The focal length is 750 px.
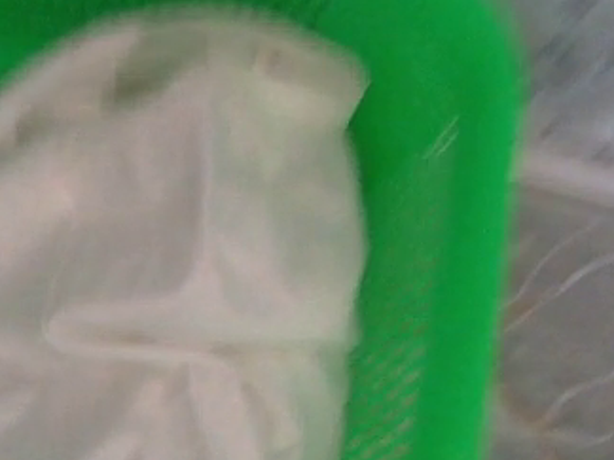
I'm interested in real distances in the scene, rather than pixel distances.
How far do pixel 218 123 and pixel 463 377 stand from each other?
0.358 ft

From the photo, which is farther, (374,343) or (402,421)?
(374,343)

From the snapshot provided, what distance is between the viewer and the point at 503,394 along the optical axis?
1.025 feet

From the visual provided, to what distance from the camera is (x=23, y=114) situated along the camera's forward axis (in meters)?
0.253

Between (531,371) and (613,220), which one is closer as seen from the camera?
(531,371)

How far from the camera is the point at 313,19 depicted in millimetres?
279

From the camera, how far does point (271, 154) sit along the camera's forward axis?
0.261 m

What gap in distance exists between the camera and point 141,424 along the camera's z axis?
0.698 ft

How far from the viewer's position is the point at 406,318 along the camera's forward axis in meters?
0.235

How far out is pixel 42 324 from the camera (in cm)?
21.7

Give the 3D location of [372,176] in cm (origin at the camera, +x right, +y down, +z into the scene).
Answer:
(2.5, -2.1, 29.6)

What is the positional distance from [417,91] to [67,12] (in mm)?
147

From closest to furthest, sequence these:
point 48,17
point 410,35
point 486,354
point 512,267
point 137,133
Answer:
point 486,354 → point 137,133 → point 410,35 → point 48,17 → point 512,267

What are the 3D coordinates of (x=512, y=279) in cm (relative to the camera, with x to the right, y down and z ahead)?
(8.9, 2.1, 33.2)

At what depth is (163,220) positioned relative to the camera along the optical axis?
225mm

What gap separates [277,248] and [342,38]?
9.4 centimetres

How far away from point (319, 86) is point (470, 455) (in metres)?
0.149

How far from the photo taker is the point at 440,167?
0.249 m

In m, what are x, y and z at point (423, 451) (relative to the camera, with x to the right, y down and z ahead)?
(0.031, 0.060, 0.205)

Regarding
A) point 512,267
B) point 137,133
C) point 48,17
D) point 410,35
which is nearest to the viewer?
point 137,133

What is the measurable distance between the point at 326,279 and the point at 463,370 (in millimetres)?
55

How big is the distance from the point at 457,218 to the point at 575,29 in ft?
0.394
